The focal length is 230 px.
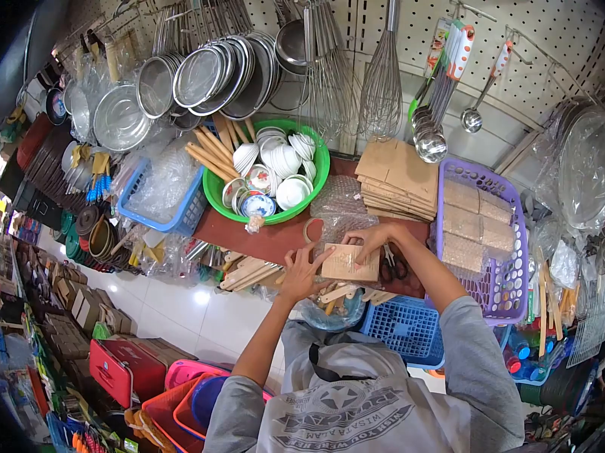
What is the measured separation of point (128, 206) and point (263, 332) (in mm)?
577

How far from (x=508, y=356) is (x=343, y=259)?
0.719m

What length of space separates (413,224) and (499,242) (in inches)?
10.86

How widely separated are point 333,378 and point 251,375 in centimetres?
15.6

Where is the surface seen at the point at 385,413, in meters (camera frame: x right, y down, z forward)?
(0.100, 0.237, 0.208)

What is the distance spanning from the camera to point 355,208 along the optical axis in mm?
656

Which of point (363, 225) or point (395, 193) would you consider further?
point (363, 225)

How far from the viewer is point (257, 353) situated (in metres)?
0.408

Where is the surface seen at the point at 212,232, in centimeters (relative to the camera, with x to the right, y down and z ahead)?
(-27.9, 1.7, 68.3)

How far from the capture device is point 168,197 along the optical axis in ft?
1.852

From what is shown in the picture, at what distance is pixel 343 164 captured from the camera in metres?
0.742

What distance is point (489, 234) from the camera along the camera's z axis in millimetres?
496

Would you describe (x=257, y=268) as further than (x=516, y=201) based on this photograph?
Yes

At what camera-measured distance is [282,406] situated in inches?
11.35

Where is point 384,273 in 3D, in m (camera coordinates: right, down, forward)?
(0.218, 0.127, 0.587)

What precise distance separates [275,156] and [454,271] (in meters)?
0.559

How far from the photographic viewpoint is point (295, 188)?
580 mm

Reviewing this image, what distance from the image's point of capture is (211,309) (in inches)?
159.46

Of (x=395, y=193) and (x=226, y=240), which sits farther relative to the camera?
(x=226, y=240)

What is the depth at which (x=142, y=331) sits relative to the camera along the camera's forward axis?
1400 millimetres

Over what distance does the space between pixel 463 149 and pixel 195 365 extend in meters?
1.542
